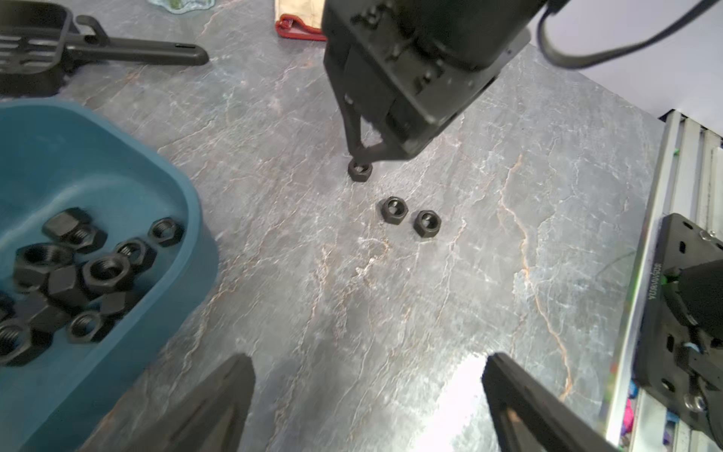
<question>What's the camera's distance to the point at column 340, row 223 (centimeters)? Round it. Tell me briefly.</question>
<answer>The point at column 340, row 223 has a depth from the camera of 22 cm.</answer>
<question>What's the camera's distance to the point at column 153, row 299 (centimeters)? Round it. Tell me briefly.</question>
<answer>The point at column 153, row 299 has a depth from the camera of 12 cm.</answer>
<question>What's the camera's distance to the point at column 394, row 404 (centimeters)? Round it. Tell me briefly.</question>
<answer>The point at column 394, row 404 has a depth from the camera of 17 cm.</answer>
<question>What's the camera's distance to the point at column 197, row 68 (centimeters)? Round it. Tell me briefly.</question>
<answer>The point at column 197, row 68 has a depth from the camera of 28 cm.</answer>
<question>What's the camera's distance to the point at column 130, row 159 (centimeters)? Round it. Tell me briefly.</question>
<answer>The point at column 130, row 159 has a depth from the camera of 17 cm.</answer>
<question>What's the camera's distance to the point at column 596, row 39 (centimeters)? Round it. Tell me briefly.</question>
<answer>The point at column 596, row 39 has a depth from the camera of 36 cm.</answer>
